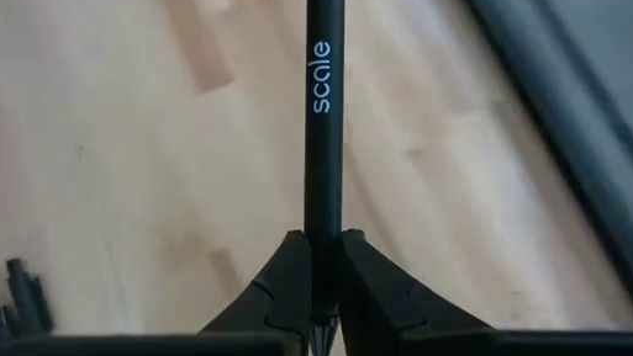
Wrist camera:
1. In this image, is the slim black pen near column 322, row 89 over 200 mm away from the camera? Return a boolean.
False
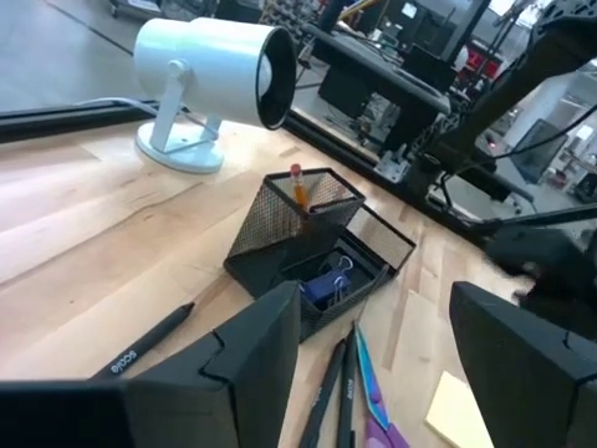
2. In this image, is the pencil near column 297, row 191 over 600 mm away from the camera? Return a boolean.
False
